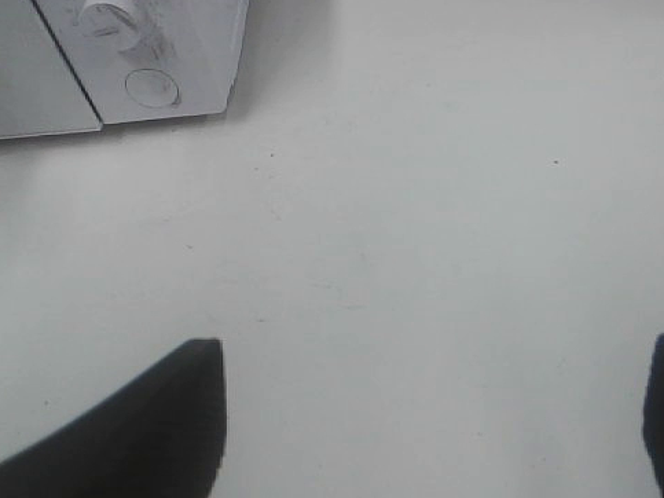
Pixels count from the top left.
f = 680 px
The camera is separated from the round flush button at column 150, row 88 by 49.6 cm.
Relative to my fingers, the round flush button at column 150, row 88 is on my left.
